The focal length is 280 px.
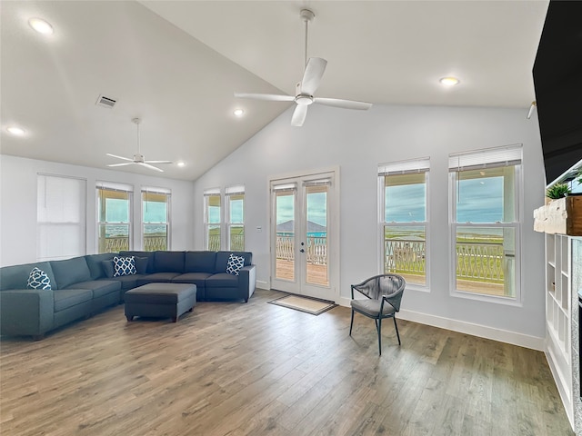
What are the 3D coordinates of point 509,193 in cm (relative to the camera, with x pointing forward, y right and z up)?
(343, 266, 30)

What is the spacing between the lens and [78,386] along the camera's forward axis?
2453mm

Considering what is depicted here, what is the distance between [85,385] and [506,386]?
3.69m

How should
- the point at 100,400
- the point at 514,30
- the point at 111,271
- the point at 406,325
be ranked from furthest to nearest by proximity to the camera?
the point at 111,271
the point at 406,325
the point at 100,400
the point at 514,30

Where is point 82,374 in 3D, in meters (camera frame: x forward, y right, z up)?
(2.64, -1.96, -1.47)

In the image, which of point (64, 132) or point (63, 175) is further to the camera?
point (63, 175)

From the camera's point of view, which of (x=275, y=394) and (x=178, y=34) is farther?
(x=178, y=34)

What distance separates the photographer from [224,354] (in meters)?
3.04

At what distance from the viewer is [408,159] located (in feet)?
13.5

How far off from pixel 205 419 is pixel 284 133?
484 cm

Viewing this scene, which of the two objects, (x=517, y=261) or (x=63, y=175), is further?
(x=63, y=175)

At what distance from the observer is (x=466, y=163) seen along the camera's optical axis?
3678mm

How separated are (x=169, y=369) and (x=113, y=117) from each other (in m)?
3.82

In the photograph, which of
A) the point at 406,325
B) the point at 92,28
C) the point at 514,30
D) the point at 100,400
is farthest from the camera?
the point at 406,325

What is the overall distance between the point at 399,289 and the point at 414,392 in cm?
110

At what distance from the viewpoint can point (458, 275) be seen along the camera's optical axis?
376 centimetres

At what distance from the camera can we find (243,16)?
244 cm

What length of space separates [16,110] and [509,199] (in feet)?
21.3

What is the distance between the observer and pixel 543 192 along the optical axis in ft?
10.3

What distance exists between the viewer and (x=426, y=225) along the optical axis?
13.1 ft

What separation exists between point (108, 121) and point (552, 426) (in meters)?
6.13

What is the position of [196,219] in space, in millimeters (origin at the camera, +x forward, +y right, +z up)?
(7648, -2557, -37)

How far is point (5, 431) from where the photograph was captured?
1.91 m
